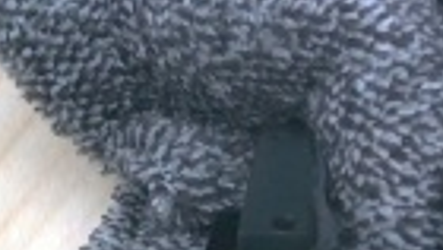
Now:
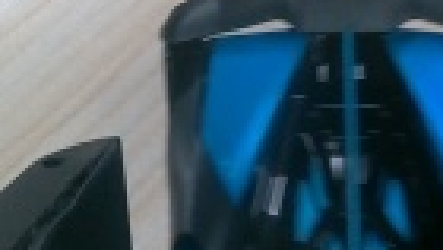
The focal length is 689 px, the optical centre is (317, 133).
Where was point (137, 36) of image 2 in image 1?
out of view
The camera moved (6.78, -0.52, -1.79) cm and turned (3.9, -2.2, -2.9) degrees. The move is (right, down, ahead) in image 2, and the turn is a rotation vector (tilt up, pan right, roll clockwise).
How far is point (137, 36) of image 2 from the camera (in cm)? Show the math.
Match in image 1: out of view, so can't triangulate
Depth: about 16.7 cm
